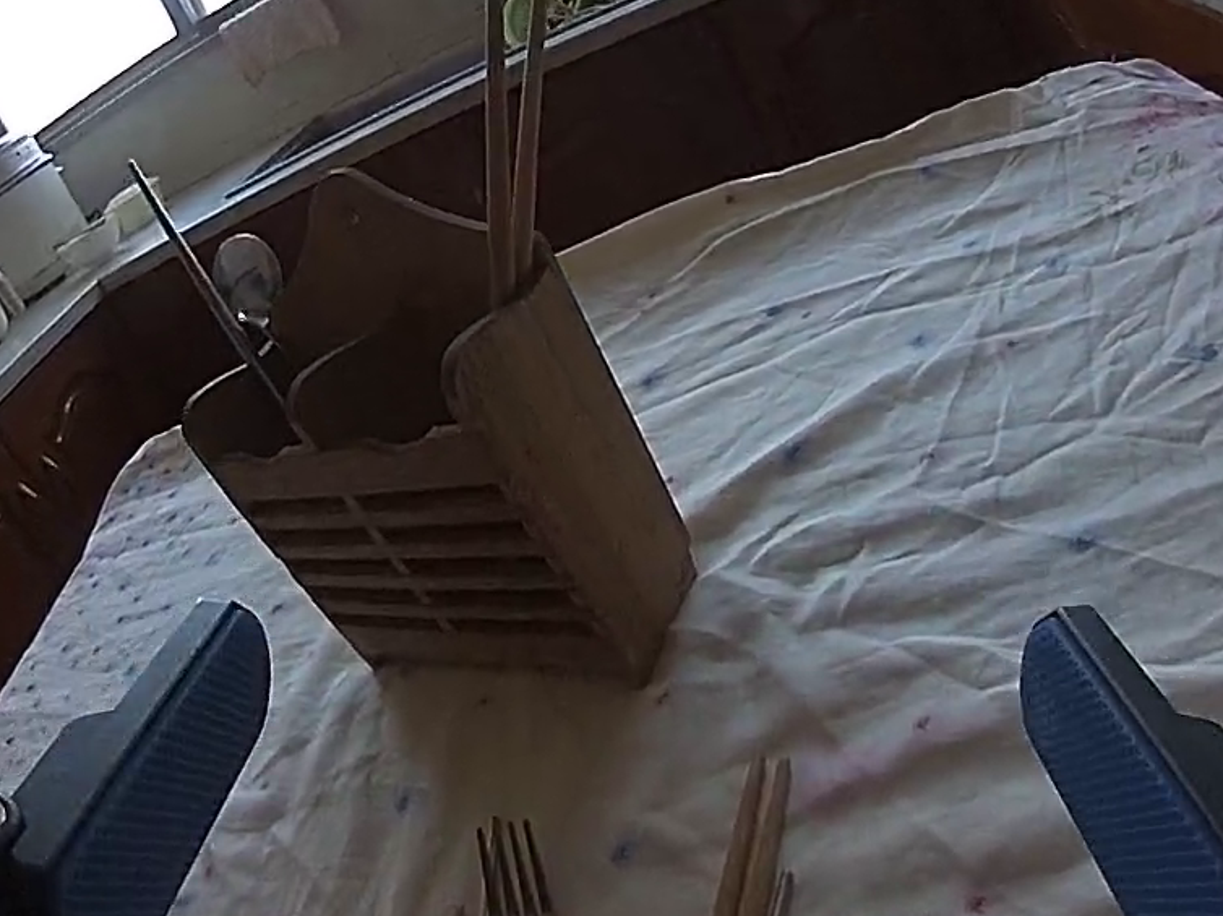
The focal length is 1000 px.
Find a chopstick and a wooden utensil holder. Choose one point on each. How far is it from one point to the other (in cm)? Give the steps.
Chopstick: at (531, 99), depth ≈ 29.4 cm
Wooden utensil holder: at (521, 532), depth ≈ 30.4 cm
Gap in the image plane ≈ 13.2 cm
Depth gap = 30.4 − 29.4 = 1.0 cm
Total distance = √(gap in the image plane² + depth gap²) = √(13.2² + 1.0²) = 13.2 cm
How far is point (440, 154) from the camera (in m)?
1.36
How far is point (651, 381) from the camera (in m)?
0.51
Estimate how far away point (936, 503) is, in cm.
33.9
